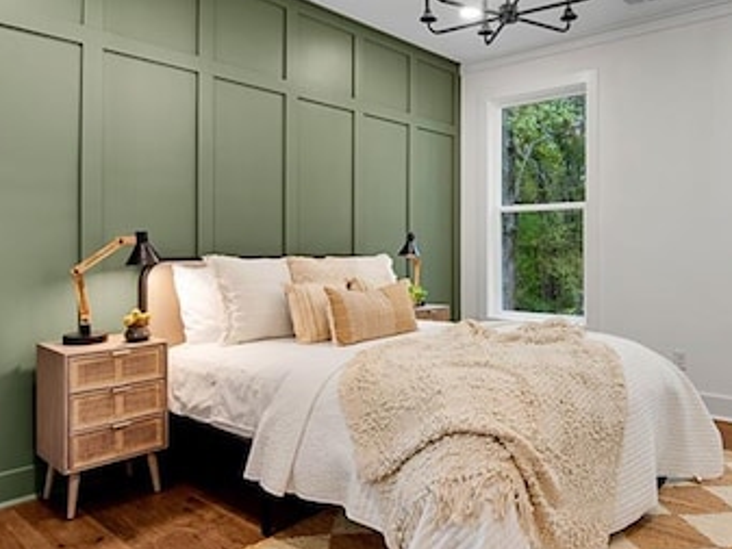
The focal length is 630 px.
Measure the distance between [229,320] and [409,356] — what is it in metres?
1.16

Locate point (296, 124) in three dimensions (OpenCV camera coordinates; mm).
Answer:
(-427, -973, 4070)

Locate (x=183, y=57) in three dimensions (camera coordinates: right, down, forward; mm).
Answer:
(-970, -1190, 3499)

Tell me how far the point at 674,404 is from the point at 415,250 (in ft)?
8.23

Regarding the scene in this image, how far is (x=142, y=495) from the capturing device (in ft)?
10.1

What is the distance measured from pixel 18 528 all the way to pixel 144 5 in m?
2.48

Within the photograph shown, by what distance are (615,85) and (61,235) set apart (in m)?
3.55

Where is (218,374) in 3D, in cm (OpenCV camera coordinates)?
(-63, 43, 292)

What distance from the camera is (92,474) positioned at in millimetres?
3254

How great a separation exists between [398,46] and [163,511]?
3471mm

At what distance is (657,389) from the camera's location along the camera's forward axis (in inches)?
99.2

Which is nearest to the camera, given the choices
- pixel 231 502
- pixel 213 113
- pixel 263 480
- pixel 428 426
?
pixel 428 426

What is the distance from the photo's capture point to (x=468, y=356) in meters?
2.40

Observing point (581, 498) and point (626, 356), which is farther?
point (626, 356)

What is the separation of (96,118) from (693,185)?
138 inches

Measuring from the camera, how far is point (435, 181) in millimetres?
5107

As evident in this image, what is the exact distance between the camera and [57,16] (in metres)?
3.05

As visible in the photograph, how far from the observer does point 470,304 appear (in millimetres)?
5250

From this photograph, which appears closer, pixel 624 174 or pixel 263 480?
pixel 263 480

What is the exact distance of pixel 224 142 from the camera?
3.72 meters

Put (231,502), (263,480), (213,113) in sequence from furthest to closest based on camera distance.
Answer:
(213,113), (231,502), (263,480)

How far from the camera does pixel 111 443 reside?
9.49ft

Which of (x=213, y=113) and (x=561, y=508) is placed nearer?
(x=561, y=508)
